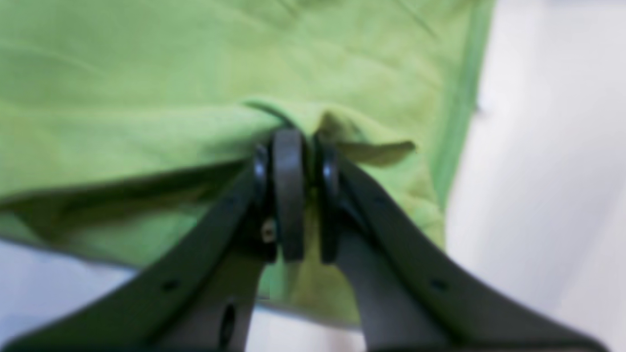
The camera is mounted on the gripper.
In this image, the depth of pixel (380, 35) is roughly six inches.
Between pixel (452, 97) and pixel (624, 193), the more distant from the lens is pixel (624, 193).
The distance from the camera to pixel (298, 191) comes out to four inches.
Measured point to point, pixel (452, 97) and pixel (57, 295) are eight inches apart.
The distance from the camera to pixel (72, 134) comes out to five inches.
Pixel (57, 295) appears at a camera distance of five inches.
